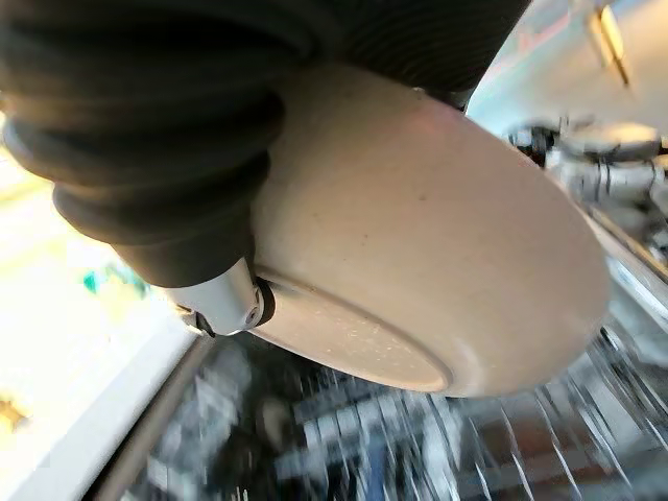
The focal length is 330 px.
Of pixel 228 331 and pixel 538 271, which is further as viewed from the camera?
pixel 228 331

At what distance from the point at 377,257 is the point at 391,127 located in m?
0.031

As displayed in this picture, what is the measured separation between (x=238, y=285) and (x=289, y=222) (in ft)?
0.096

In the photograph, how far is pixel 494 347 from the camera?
0.112 m

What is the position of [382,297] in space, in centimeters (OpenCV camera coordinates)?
(1.7, 0.8, 8.9)

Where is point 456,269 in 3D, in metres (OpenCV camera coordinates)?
(0.035, 0.001, 0.085)

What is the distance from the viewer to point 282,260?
0.093 meters

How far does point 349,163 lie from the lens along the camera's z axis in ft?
0.258

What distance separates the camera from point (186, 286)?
0.297ft

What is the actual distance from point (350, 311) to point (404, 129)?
0.162 ft

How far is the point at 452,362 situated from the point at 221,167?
9.9cm

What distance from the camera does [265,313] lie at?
0.120 metres

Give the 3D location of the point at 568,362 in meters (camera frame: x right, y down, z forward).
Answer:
(0.098, 0.037, 0.130)

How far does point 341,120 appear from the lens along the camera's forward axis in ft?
0.249

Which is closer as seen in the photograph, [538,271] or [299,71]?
[299,71]

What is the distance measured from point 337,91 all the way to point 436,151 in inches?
1.05

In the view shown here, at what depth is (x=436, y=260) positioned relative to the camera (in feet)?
0.274

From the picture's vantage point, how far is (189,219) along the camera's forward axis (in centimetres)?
7.1

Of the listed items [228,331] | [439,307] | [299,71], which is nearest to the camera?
[299,71]

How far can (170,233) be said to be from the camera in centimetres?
7.3

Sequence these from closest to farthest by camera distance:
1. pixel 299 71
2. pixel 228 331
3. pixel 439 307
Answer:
pixel 299 71
pixel 439 307
pixel 228 331

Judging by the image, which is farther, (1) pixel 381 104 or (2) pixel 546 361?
(2) pixel 546 361

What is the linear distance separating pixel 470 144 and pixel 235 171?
0.054 meters
